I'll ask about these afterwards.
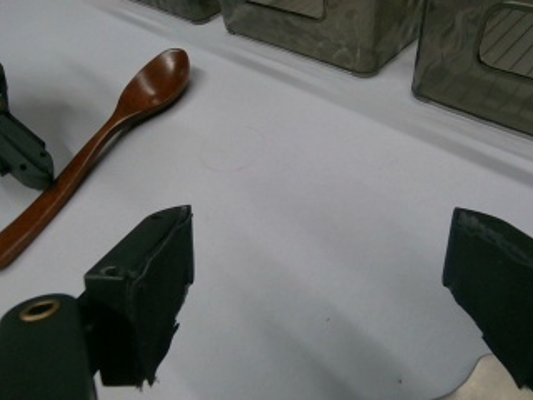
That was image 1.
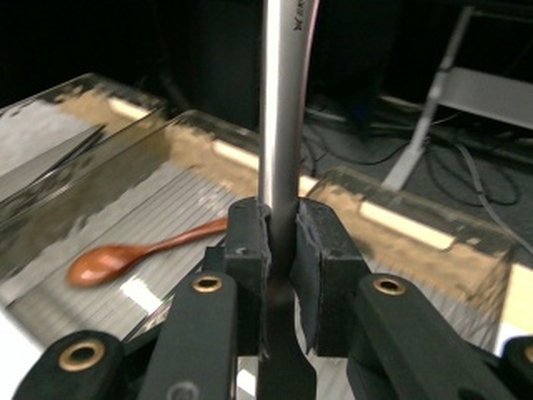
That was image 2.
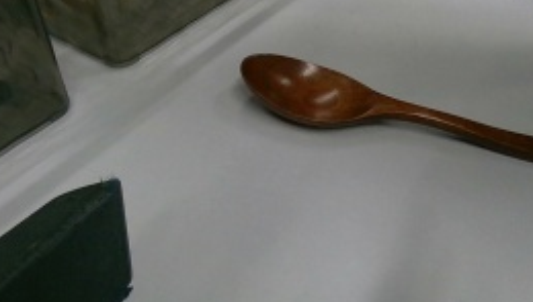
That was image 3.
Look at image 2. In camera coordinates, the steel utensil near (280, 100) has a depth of 3.3 inches.
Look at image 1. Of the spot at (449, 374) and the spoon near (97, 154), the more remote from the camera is the spoon near (97, 154).
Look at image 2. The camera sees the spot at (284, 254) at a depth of 3.6 inches.
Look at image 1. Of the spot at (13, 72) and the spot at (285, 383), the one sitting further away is the spot at (13, 72).
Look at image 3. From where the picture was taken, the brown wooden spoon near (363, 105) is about 8.4 inches away.
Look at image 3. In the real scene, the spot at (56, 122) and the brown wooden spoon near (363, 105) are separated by 5.6 inches, point to point.
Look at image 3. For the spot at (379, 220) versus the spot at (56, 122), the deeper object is the spot at (56, 122).
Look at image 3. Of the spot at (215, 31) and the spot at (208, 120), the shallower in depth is the spot at (208, 120).
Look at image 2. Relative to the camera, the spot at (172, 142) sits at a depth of 17.4 inches.
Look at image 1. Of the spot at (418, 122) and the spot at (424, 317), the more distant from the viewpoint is the spot at (418, 122).
